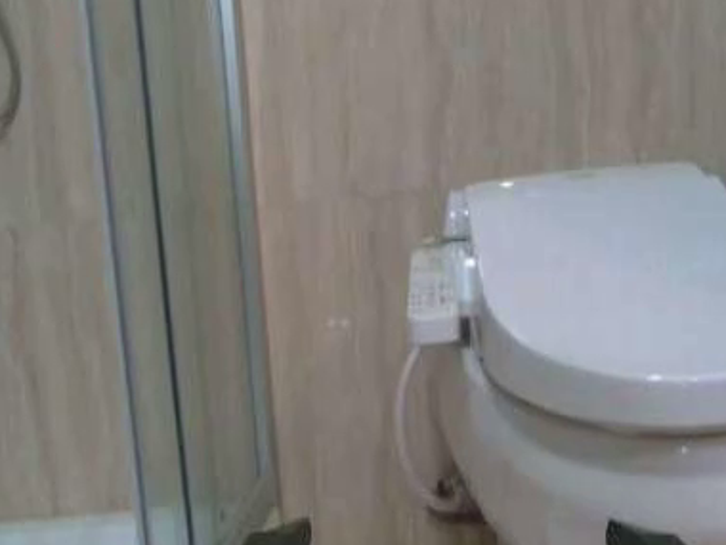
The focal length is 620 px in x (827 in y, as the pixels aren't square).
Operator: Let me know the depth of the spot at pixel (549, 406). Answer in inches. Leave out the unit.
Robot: 23.5
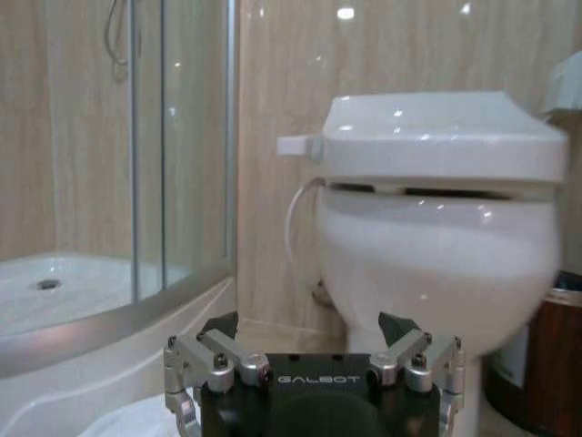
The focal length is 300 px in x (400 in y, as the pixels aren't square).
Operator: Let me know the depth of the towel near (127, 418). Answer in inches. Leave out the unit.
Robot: 23.1
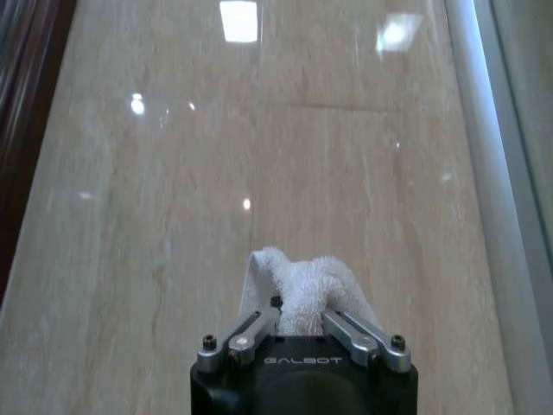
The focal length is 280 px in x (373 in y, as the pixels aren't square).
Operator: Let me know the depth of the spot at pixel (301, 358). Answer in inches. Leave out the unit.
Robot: 4.9
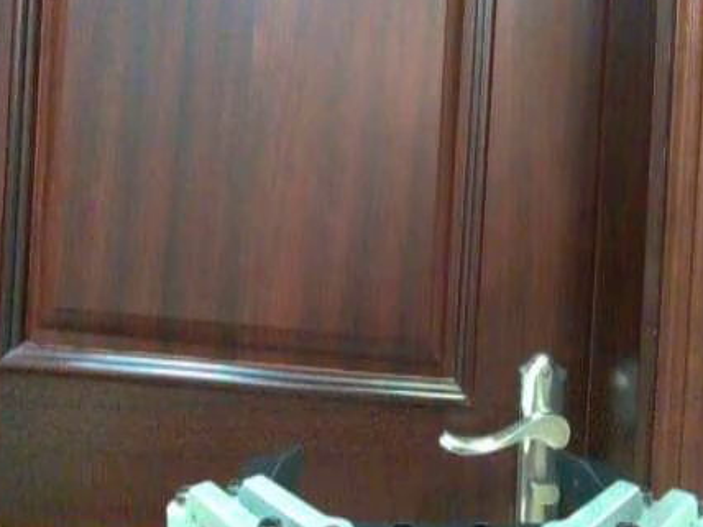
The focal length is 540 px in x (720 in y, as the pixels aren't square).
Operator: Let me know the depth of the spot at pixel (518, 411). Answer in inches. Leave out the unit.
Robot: 19.8
